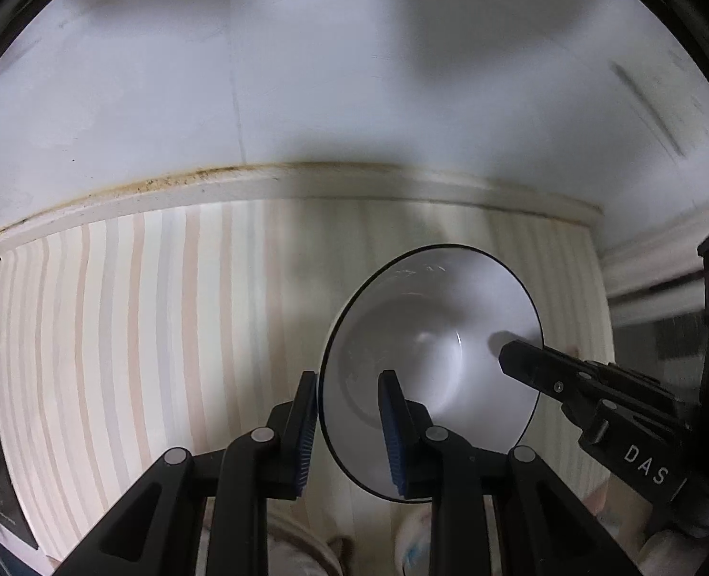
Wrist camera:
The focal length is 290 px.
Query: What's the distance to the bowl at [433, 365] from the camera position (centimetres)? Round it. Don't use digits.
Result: Fifteen centimetres
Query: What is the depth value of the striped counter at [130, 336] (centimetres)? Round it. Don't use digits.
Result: Twenty-two centimetres
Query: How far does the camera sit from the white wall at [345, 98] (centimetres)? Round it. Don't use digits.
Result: Twenty centimetres
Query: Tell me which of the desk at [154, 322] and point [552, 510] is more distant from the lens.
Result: The desk at [154, 322]
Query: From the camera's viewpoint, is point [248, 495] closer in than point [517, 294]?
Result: Yes
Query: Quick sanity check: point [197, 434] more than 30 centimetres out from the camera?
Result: No
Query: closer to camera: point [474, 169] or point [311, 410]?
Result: Point [311, 410]
